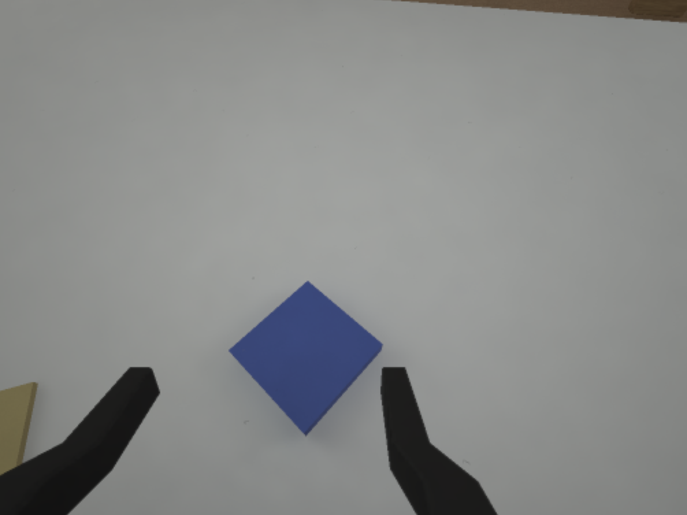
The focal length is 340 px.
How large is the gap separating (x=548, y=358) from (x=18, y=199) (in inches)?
13.25

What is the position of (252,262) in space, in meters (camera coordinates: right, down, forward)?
(-0.053, 0.003, 0.198)

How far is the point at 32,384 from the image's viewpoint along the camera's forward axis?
0.157 meters

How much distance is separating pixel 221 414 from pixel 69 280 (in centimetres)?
12.3

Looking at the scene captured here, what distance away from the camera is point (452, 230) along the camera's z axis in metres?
0.210

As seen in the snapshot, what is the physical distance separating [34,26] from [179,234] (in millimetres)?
381

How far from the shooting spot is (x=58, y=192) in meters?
0.232

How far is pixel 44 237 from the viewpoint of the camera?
0.688 feet

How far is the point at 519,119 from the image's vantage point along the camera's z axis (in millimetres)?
273

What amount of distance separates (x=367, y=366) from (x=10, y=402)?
16.3 centimetres

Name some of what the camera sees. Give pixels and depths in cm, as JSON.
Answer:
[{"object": "tile", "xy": [307, 355], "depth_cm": 15.7}]

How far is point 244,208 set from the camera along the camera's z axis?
22.2cm

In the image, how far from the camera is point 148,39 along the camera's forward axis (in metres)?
0.359

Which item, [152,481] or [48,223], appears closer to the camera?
[152,481]

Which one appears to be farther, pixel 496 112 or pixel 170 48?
pixel 170 48

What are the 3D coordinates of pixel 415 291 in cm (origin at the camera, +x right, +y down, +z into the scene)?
(3.9, 1.8, 18.6)

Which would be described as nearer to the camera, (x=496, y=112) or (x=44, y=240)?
(x=44, y=240)

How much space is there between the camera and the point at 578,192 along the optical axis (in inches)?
8.95
